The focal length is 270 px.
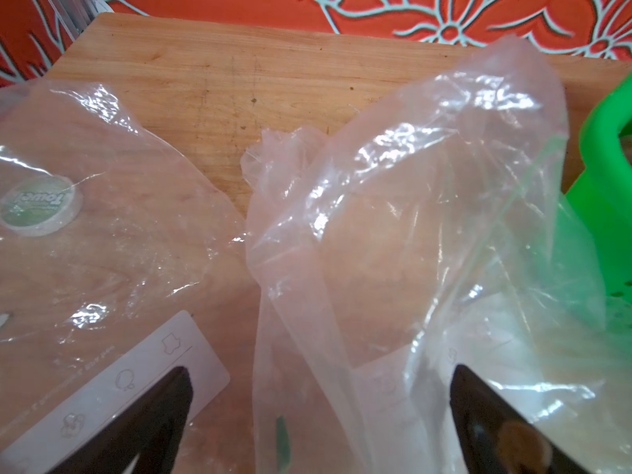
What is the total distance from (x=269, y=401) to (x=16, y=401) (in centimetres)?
13.0

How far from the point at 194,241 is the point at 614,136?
0.857 feet

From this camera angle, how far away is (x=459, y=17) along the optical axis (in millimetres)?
351

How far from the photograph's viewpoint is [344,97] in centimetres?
28.2

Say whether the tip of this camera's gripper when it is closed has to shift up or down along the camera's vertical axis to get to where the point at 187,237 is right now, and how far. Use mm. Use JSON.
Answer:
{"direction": "up", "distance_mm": 47}

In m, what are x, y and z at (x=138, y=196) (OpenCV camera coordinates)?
(-0.137, -0.029, 0.204)

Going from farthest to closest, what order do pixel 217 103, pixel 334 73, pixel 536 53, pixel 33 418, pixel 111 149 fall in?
pixel 536 53, pixel 334 73, pixel 217 103, pixel 111 149, pixel 33 418

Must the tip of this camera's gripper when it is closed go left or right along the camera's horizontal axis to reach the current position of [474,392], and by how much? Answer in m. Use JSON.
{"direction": "right", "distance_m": 0.048}

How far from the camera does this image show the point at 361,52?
0.336 meters

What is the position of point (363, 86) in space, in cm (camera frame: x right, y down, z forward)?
(5.3, -16.0, 29.6)

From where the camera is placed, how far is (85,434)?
0.135m

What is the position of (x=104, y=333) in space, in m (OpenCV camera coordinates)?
(-0.124, 0.053, 0.158)

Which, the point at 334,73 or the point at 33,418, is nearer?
the point at 33,418

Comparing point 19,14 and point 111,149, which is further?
point 19,14

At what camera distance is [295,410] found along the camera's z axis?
0.146m

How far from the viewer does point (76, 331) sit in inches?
6.19

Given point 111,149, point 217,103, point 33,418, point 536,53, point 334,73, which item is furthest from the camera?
point 536,53

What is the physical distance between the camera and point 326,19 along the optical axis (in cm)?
34.7

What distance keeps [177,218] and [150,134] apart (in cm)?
9.6

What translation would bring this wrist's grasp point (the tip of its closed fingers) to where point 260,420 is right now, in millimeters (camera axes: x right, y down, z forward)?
(-30, 43, 46)

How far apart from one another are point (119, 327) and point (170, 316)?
0.028 metres

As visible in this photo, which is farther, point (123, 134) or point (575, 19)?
point (575, 19)

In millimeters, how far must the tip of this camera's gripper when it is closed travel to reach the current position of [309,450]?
68

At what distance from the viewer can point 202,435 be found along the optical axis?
138 mm

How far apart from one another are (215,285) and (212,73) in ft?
0.766

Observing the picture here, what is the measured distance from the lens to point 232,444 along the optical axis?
13.7 centimetres

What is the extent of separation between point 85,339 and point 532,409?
25.8 cm
